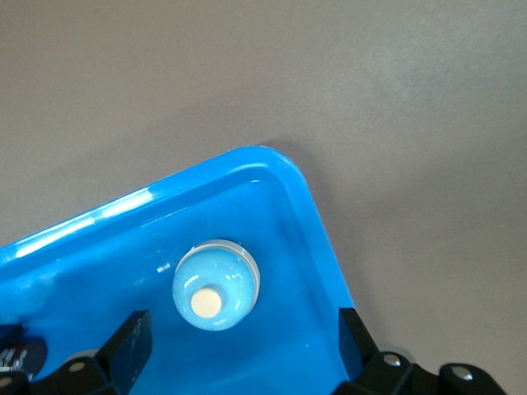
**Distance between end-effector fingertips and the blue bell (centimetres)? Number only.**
5.3

